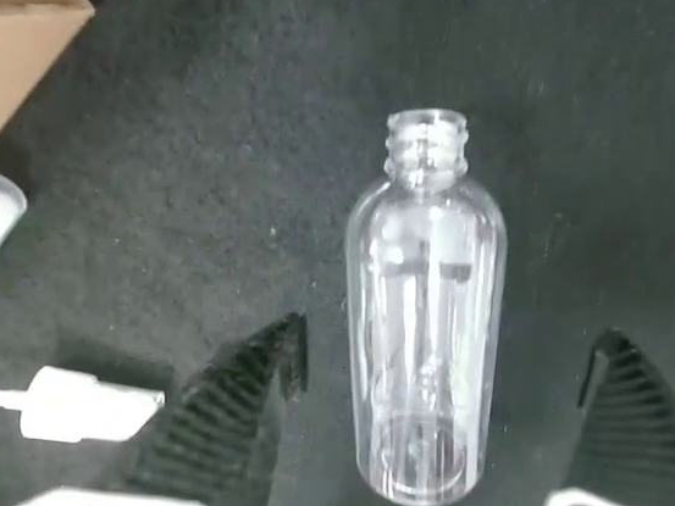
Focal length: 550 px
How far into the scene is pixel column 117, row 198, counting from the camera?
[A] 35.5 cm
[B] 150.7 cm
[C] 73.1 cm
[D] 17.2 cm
[D]
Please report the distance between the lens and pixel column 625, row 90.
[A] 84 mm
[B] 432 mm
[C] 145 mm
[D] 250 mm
[C]
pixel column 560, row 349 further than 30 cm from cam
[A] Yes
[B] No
[B]
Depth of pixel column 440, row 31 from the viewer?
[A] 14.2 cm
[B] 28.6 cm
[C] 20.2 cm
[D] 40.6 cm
[A]
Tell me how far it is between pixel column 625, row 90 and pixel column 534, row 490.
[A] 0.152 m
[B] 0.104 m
[A]
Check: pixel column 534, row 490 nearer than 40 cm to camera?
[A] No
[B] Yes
[B]
